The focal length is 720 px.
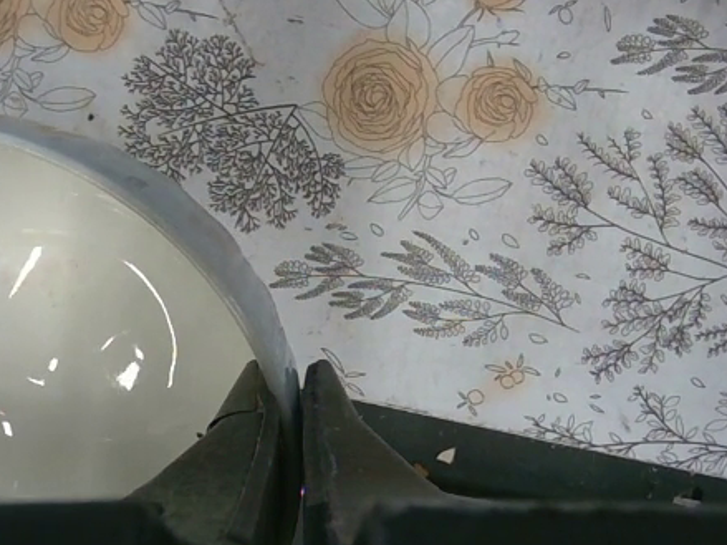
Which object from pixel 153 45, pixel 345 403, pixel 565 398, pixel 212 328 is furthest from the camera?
pixel 565 398

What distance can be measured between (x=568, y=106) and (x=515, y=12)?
0.04 meters

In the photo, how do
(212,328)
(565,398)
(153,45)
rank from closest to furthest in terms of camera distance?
(212,328) < (153,45) < (565,398)

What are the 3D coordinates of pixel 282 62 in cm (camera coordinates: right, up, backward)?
(-2.9, 7.3, -25.0)

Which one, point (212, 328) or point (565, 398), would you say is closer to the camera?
point (212, 328)

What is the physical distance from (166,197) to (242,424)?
0.04 meters

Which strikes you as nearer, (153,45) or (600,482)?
(153,45)

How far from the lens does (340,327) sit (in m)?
0.26

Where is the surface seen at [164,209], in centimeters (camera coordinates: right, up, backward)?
(-3.3, 1.0, -11.5)

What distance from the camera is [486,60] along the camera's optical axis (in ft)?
0.84

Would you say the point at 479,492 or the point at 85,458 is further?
the point at 479,492

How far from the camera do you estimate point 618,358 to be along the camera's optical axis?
0.877 ft

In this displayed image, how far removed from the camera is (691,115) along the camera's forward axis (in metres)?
0.26

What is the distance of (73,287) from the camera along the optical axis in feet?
0.51

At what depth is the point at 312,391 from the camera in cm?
12.2

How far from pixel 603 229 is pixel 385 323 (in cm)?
8.4

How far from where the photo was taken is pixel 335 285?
0.847 ft

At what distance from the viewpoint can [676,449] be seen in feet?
0.89

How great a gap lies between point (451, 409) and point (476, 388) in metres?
0.01

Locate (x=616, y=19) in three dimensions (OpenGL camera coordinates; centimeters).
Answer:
(8.7, 8.7, -25.8)

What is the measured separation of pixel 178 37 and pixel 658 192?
0.583ft

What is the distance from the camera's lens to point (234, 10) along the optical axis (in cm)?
24.8
